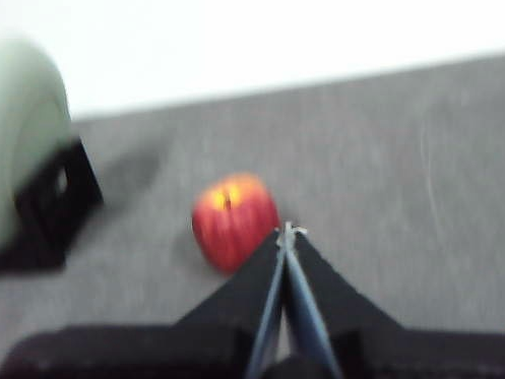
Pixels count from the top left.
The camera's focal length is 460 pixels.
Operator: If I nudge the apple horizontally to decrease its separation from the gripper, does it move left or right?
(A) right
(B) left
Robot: A
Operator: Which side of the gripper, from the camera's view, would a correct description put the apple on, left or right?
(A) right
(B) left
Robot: B
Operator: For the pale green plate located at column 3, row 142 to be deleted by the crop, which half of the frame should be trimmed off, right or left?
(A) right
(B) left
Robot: B
